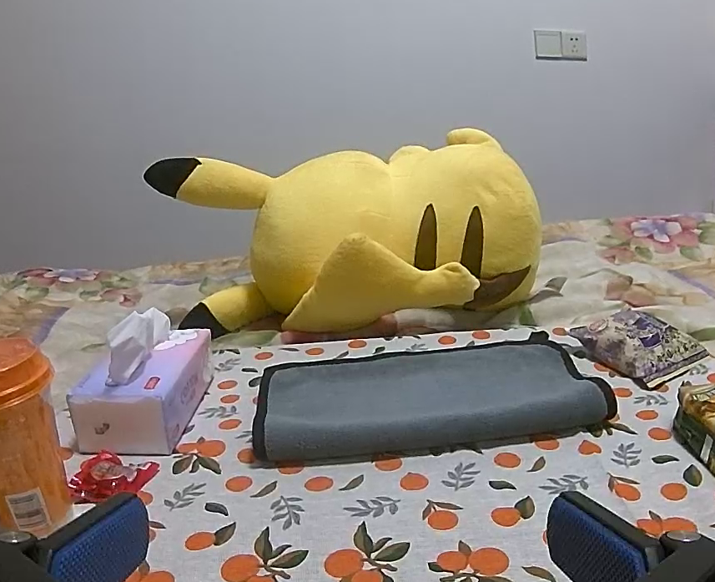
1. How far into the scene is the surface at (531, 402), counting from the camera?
roughly 49.6 cm
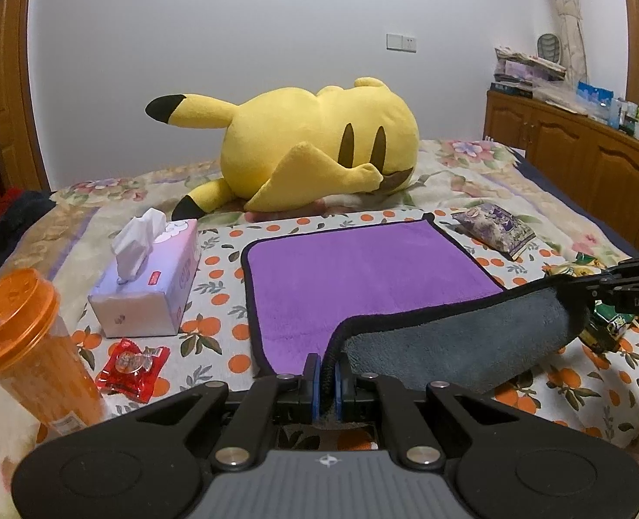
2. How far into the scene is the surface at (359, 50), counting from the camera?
roughly 139.2 cm
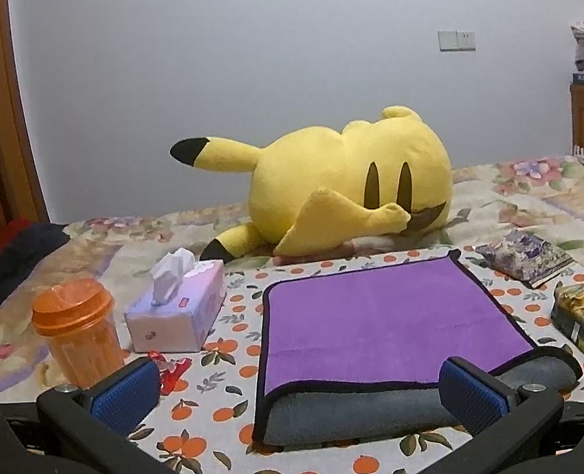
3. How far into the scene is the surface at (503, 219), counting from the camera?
roughly 82.2 cm
